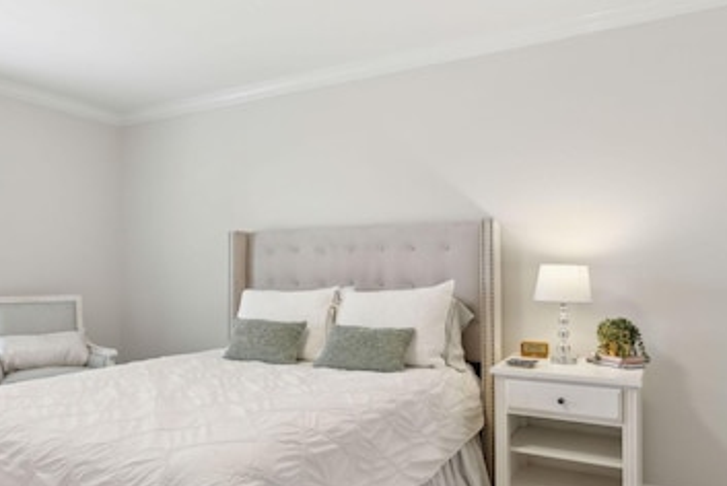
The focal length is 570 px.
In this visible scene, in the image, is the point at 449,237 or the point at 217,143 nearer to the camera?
the point at 449,237

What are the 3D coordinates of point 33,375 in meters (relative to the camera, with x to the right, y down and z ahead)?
(-2.04, 0.82, 3.30)

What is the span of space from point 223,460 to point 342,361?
135 centimetres

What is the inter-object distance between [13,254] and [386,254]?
2666mm

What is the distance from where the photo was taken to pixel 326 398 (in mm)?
2121

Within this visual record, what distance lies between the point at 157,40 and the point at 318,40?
92 cm

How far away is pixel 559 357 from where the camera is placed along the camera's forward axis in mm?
2876

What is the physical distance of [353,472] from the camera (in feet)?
5.96

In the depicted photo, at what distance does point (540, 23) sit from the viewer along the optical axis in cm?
319

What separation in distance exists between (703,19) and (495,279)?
1549 millimetres

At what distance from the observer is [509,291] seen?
324 cm

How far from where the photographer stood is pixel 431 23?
318 cm

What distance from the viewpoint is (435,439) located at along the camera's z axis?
92.9 inches

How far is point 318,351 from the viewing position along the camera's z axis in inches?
122

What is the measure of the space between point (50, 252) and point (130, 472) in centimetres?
326

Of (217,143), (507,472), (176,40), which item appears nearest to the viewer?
(507,472)

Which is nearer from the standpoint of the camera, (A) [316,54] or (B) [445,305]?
(B) [445,305]

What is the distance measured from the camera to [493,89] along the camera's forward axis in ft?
11.0

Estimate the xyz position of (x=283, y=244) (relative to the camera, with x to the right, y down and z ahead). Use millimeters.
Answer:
(-555, 15, 3814)

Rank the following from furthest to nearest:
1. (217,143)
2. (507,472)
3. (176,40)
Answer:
(217,143), (176,40), (507,472)

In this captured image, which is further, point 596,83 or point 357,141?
point 357,141

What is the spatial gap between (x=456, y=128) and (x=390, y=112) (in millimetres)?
451

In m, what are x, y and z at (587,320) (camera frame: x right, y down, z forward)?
(1.15, 0.41, 3.06)
